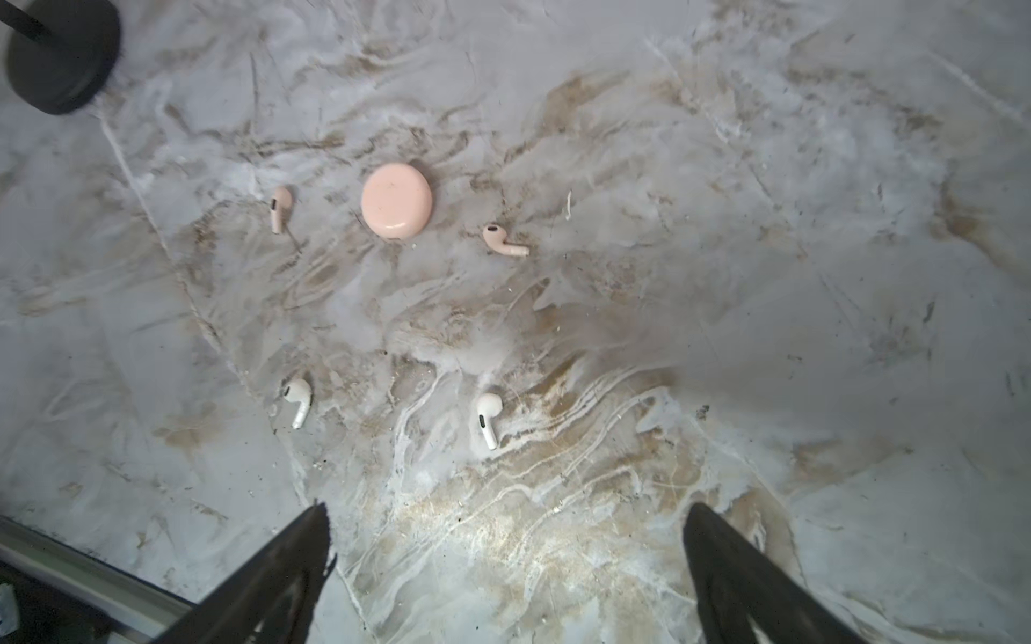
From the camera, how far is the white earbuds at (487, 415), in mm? 230
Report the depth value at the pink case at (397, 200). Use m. 0.242
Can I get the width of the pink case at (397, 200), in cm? 5.0
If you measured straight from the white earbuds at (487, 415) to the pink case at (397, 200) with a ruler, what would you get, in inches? 5.7
